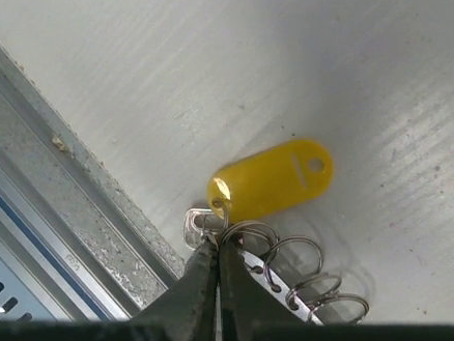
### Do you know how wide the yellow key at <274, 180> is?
23 mm

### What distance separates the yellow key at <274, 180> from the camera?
148 mm

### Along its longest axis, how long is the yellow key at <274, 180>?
49 mm

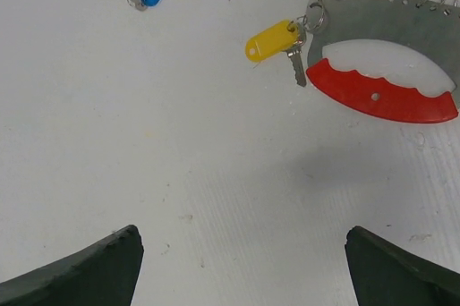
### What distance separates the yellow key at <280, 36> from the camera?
289 mm

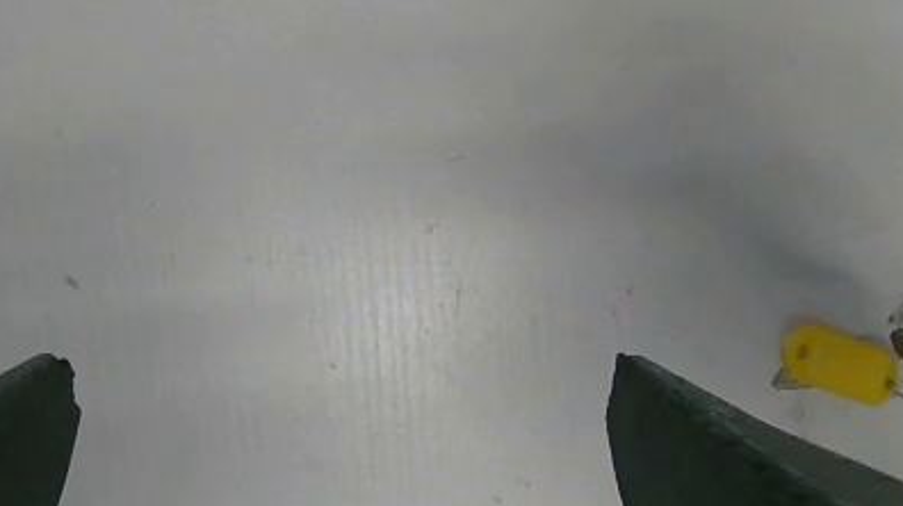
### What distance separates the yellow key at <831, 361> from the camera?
331 mm

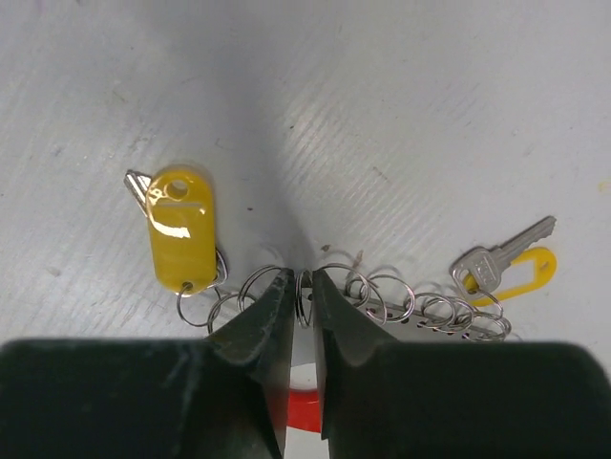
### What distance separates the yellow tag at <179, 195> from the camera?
123 mm

